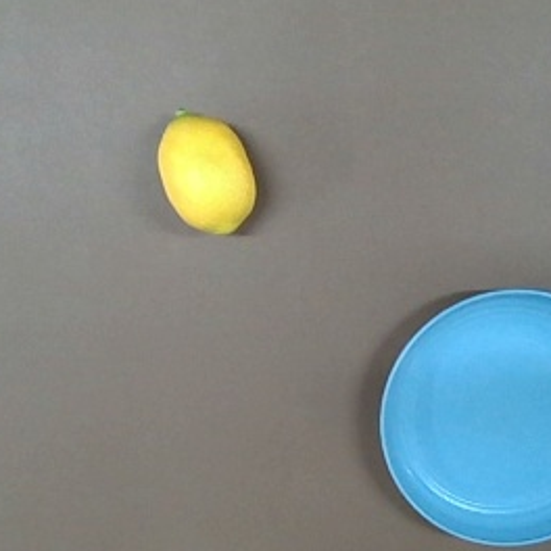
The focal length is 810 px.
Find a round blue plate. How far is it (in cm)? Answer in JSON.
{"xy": [514, 393], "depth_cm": 62.0}
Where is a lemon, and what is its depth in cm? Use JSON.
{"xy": [209, 180], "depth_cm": 55.1}
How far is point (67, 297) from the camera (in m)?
0.619
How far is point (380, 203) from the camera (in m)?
0.608
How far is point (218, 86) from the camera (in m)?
0.597
